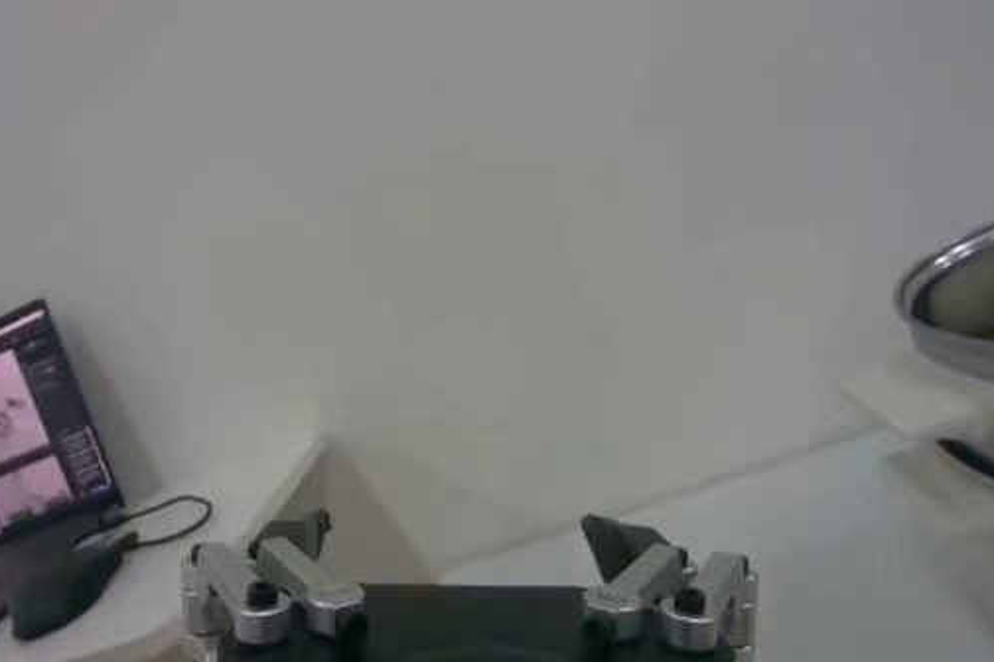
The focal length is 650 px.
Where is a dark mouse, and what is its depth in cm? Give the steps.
Location: (60, 592)
Endpoints: (12, 624), (134, 545)
Size in pixels = √((134 - 12)² + (624 - 545)²) = 145 px
Real size ≈ 11.4 cm
Distance from the camera = focal length × real size / size in pixels = 650 × 11.4 / 145 = 51.1 cm
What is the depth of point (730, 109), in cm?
58.2
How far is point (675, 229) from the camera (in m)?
0.62
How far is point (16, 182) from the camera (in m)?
0.70
